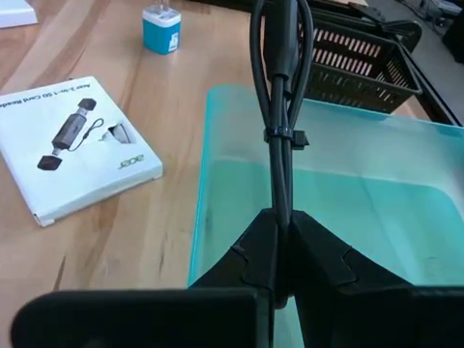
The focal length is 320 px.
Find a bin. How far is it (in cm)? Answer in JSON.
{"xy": [386, 202], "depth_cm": 27.9}
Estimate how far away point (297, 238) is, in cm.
8.4
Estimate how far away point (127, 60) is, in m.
0.32
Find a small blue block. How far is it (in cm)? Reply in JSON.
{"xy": [159, 28], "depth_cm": 32.7}
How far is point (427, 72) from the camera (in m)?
2.50
